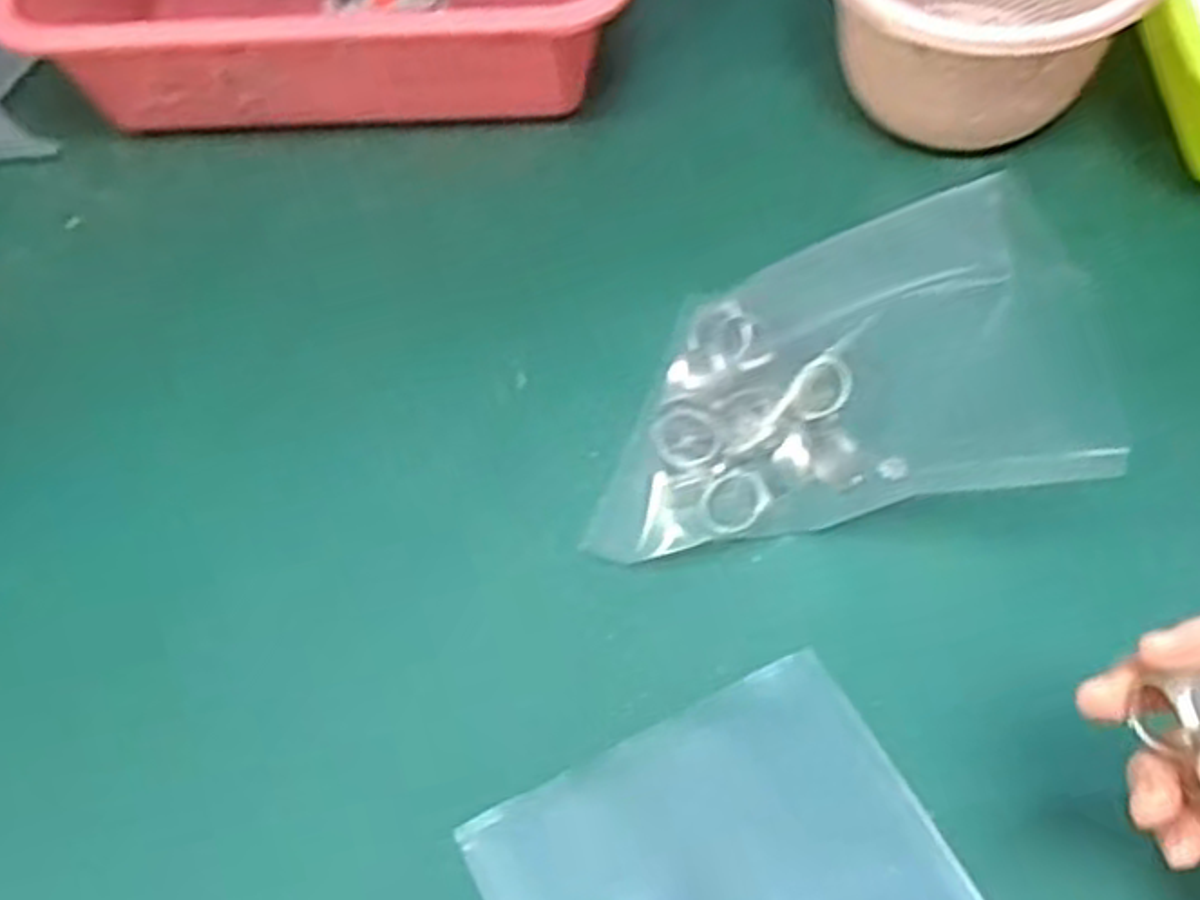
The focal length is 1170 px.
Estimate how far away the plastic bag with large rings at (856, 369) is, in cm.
49.2
